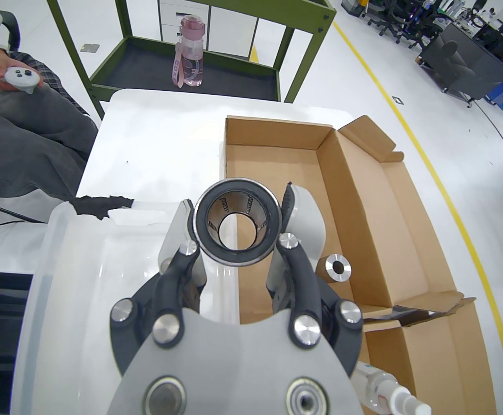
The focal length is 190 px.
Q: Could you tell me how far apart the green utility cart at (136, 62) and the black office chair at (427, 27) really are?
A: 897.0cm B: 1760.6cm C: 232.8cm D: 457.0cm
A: D: 457.0cm
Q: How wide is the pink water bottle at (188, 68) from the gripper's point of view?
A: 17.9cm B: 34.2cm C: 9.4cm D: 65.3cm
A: C: 9.4cm
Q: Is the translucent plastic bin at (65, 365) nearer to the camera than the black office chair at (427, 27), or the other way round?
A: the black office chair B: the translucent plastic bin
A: B: the translucent plastic bin
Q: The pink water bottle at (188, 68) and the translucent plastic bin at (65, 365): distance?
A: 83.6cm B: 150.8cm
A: A: 83.6cm
